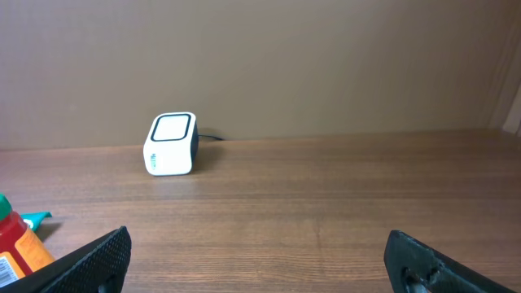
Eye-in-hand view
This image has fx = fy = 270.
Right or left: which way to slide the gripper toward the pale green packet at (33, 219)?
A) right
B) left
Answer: B)
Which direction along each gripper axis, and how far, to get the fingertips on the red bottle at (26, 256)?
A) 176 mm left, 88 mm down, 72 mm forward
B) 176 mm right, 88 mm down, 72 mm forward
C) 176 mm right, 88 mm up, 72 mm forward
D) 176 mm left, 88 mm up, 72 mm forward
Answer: A)
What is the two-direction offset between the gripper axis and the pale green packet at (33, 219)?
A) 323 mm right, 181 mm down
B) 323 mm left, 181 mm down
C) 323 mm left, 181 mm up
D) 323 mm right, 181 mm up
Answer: B)
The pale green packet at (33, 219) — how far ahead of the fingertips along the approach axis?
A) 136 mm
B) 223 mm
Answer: B)
